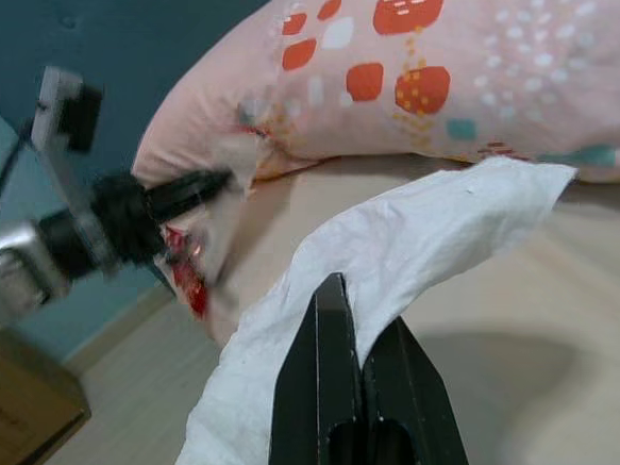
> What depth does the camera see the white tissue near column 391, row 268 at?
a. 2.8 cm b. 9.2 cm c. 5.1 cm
b
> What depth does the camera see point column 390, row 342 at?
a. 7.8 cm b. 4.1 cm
a
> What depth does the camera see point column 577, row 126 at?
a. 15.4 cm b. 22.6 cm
b
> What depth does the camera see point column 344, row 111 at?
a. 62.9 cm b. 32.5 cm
b
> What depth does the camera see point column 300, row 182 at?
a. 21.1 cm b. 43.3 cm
b
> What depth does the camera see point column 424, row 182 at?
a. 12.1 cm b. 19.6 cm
a
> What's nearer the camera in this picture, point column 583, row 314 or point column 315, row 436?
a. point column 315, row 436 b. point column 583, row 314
a
